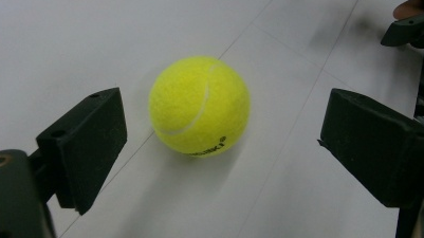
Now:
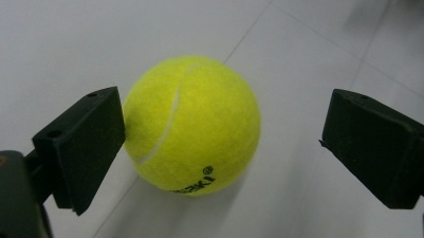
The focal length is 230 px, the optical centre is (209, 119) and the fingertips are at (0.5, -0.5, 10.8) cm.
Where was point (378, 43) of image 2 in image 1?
[334, 58]
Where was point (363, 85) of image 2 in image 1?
[321, 87]
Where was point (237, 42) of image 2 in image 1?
[224, 50]
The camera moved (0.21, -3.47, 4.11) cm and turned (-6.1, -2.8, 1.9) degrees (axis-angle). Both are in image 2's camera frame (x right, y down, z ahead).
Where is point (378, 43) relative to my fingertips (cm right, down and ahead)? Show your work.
Match in image 1: (334, 58)
Lens distortion: small
Without the rotation = (334, 58) rotated by (6.1, 2.8, -1.9) degrees = (351, 24)
Disparity in x = 351 - 378 = -27 px
Pixels from centre = 351 - 209 = 142 px
Depth = (focal length × move right - pixels from centre × move ahead) / disparity = (230 × 0.21 - 142 × 4.11) / (-27) = (48.3 - 583.62) / (-27) = -535.32 / (-27) = 19.8 cm
Right of the camera ≈ 14.7 cm
Down from the camera ≈ -6.6 cm
From the fingertips = (right, down, depth) - fingertips = (14.7, -6.6, 19.8) - (0.5, -0.5, 10.8) = (14.2, -6.1, 9.0) cm
Would closing now pinch that exact spot? no
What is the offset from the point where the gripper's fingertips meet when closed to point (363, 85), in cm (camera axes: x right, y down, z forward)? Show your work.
Match in image 1: (321, 87)
Lens distortion: small
Without the rotation = (321, 87) rotated by (6.1, 2.8, -1.9) degrees = (336, 56)
Disparity in y = 56 - 85 = -29 px
Pixels from centre = 56 - 119 = -63 px
Depth = (focal length × move down - pixels from centre × move ahead) / disparity = (230 × (-3.47) - (-63) × 4.11) / (-29) = (-798.1 - (-258.93)) / (-29) = -539.17 / (-29) = 18.6 cm
Right of the camera ≈ 12.6 cm
Down from the camera ≈ -2.8 cm
From the fingertips = (right, down, depth) - fingertips = (12.6, -2.8, 18.6) - (0.5, -0.5, 10.8) = (12.1, -2.3, 7.8) cm
Would closing now pinch that exact spot? no
